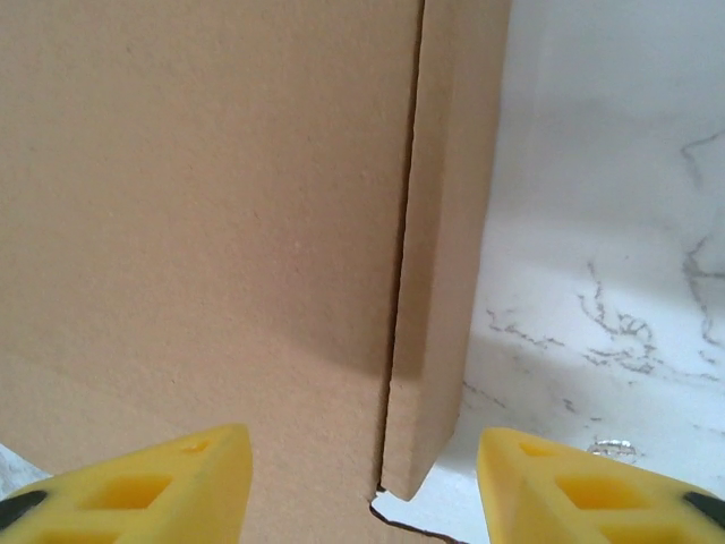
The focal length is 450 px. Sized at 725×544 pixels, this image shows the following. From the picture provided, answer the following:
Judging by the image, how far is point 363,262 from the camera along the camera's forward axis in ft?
0.352

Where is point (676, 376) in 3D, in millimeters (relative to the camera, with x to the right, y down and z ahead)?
(87, 28, 122)

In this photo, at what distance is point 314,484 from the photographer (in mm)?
128

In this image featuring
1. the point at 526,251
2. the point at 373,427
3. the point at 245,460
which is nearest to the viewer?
the point at 245,460

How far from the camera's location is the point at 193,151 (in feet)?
0.418

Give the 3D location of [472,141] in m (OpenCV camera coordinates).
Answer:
(0.028, -0.034, 0.113)

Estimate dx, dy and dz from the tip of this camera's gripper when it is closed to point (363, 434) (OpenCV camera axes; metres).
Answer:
(0.000, 0.006, 0.023)

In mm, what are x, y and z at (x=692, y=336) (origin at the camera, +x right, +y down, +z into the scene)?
(89, 16, 119)

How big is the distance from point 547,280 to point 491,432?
65 mm

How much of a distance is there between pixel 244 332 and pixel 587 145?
4.37 inches

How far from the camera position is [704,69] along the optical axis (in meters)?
0.110

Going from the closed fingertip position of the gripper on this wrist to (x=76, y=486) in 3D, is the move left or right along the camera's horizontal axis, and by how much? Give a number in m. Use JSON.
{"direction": "left", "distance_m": 0.043}

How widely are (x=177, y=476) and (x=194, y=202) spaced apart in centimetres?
8.3

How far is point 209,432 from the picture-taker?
8.5 centimetres

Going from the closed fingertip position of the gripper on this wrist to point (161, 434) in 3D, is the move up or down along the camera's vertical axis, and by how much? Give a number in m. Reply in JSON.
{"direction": "down", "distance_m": 0.020}

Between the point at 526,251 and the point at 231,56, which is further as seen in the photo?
the point at 526,251

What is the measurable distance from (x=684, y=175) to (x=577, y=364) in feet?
0.195

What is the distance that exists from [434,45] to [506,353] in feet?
0.310

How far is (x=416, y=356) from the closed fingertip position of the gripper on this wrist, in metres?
0.025

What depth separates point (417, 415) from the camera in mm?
109

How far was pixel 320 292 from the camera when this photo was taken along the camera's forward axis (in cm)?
11.4

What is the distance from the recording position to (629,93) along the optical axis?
0.118 m

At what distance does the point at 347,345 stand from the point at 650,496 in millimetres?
69

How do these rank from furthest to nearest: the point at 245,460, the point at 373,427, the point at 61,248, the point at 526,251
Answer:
the point at 61,248 → the point at 526,251 → the point at 373,427 → the point at 245,460

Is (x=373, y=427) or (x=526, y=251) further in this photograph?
(x=526, y=251)

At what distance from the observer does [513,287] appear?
140 millimetres

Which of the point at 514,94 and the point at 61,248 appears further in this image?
the point at 61,248
